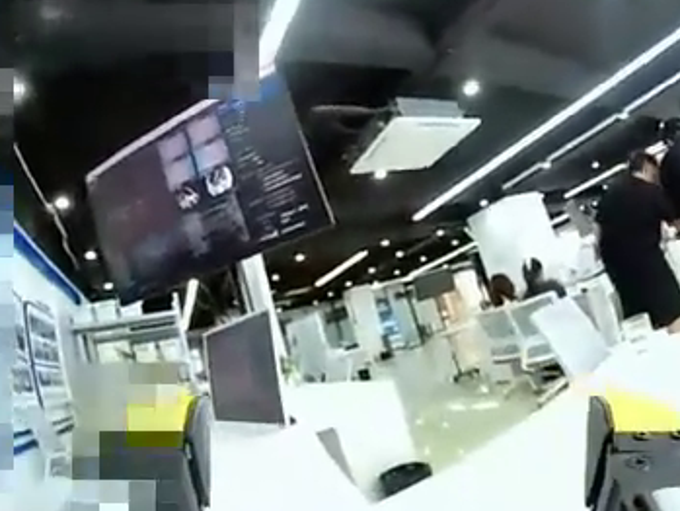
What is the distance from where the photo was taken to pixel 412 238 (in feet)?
16.627

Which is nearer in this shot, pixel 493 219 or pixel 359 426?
pixel 359 426

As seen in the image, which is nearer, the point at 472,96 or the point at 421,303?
the point at 472,96

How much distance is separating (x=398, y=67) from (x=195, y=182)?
2.433 metres

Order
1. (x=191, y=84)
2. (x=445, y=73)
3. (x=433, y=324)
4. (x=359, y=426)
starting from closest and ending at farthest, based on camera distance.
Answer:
(x=359, y=426) → (x=191, y=84) → (x=445, y=73) → (x=433, y=324)

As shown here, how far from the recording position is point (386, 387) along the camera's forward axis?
6.897ft

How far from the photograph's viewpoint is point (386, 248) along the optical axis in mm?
5138

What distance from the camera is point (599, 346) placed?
1501mm

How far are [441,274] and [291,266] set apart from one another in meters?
1.913

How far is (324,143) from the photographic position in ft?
11.552

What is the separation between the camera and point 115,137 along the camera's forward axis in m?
2.732

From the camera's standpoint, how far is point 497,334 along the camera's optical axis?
11.563ft

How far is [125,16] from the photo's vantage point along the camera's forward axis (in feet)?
5.792

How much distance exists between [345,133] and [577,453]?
3.275 m

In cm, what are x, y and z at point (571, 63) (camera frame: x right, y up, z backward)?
(210.1, 175.0, -302.9)

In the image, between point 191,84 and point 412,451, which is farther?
point 191,84

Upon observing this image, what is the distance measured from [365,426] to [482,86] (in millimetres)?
2874

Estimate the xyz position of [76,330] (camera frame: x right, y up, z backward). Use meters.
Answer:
(-3.210, -0.974, -4.190)

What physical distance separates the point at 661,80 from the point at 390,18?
12.460 feet

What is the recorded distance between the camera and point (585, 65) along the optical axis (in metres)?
3.068

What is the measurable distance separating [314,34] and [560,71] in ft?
7.729

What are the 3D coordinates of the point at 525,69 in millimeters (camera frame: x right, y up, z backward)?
(1590, 1617, -3051)

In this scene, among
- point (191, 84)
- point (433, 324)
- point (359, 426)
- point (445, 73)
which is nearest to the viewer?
point (359, 426)
